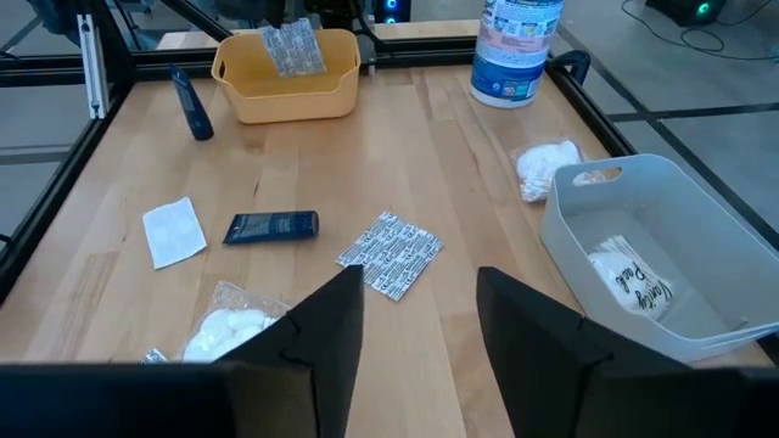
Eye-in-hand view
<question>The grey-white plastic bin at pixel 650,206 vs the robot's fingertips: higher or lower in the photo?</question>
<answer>The grey-white plastic bin at pixel 650,206 is higher in the photo.</answer>
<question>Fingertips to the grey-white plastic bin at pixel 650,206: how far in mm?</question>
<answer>Right now, the grey-white plastic bin at pixel 650,206 is 440mm from the gripper tips.</answer>
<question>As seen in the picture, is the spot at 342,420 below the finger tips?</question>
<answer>Yes.</answer>
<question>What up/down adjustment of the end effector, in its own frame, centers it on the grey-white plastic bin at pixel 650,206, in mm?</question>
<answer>The gripper's vertical error to the grey-white plastic bin at pixel 650,206, expressed in its own frame, is 88mm down.</answer>
